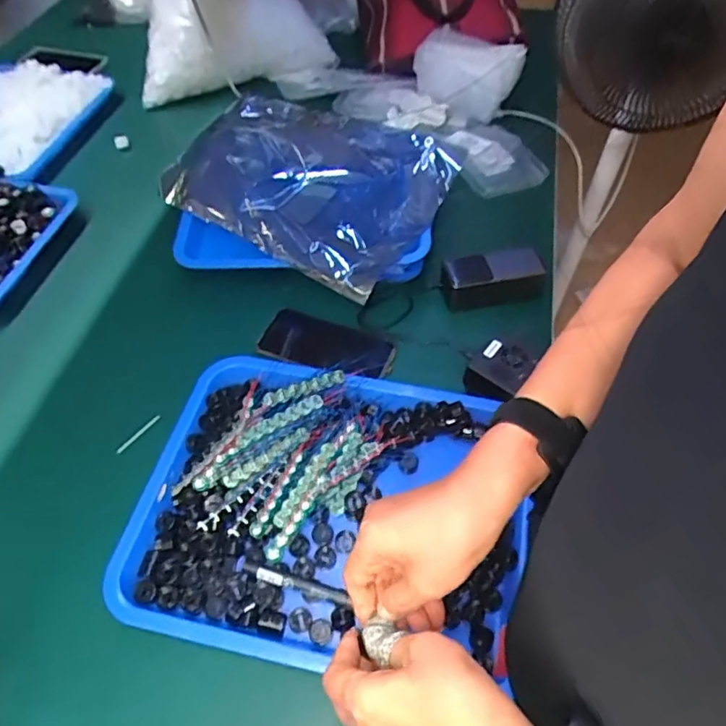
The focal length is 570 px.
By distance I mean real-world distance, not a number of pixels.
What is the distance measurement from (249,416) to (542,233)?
66.4 centimetres

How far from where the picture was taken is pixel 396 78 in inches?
39.22

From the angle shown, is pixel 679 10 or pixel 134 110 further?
pixel 134 110

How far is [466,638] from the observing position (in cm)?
50.8

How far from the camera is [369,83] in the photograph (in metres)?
0.996

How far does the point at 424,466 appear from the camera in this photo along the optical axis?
625 mm

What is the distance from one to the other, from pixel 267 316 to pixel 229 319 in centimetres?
5.7

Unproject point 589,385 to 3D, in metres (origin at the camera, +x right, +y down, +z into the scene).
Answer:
(0.145, 0.015, 0.367)

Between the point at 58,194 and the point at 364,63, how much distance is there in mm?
577

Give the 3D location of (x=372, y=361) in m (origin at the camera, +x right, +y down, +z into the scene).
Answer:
(0.012, -0.001, 0.713)

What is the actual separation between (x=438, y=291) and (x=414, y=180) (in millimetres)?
148

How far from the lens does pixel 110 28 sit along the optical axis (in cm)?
95.8

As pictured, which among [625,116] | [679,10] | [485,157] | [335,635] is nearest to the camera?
[335,635]

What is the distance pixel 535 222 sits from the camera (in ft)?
3.248

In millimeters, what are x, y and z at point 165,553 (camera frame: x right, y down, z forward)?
(-189, 182, 548)

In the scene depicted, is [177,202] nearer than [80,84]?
Yes

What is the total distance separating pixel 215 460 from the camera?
0.572 m

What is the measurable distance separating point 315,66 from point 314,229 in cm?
41.4

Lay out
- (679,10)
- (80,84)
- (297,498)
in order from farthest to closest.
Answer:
(80,84) → (679,10) → (297,498)

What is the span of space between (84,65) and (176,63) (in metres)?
0.241

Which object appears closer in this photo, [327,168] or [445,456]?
[445,456]

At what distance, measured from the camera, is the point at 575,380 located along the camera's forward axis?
372mm

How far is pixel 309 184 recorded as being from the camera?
74.9cm
